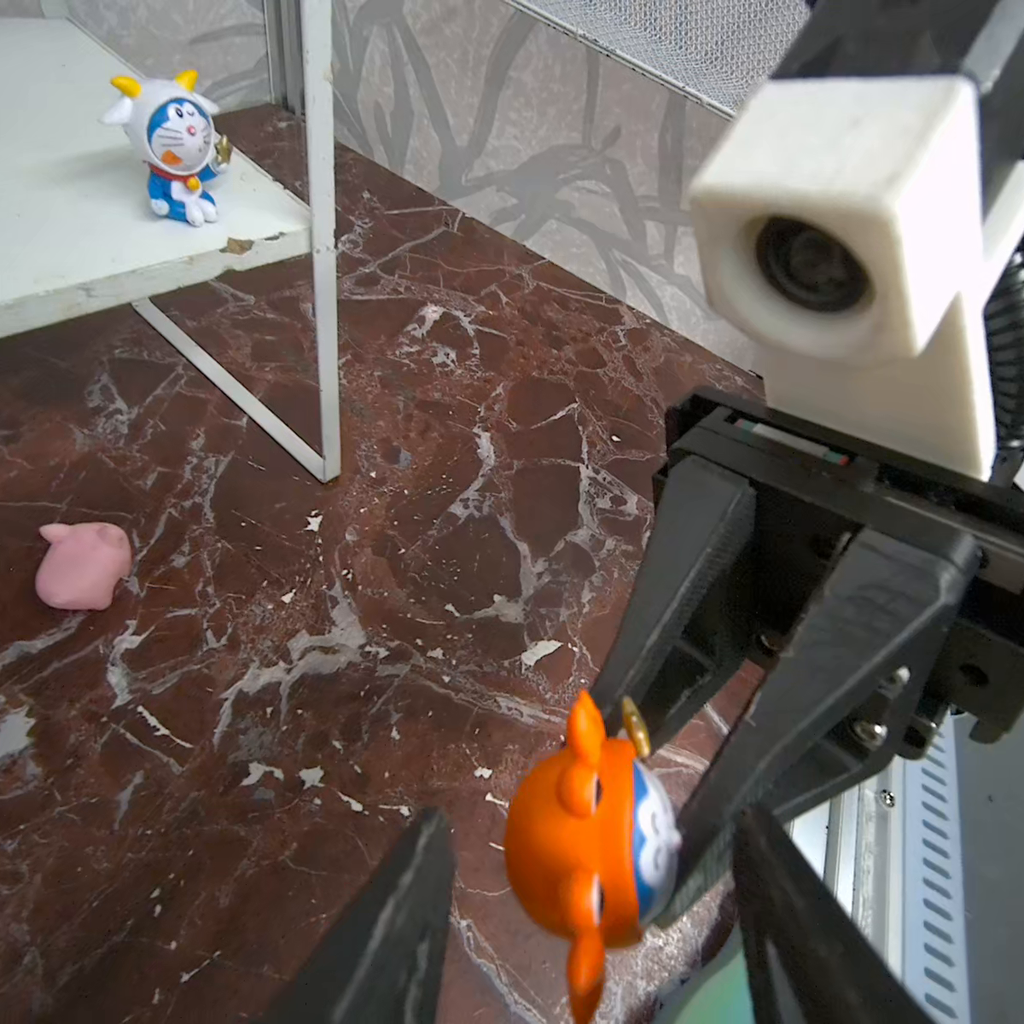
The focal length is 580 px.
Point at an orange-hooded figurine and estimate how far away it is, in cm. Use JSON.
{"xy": [593, 840], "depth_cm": 8.6}
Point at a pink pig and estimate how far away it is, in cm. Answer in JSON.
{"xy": [81, 570], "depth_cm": 27.7}
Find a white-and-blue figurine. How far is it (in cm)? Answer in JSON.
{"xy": [161, 112], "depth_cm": 20.7}
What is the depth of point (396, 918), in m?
0.070
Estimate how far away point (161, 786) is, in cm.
25.6
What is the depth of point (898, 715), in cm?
12.9
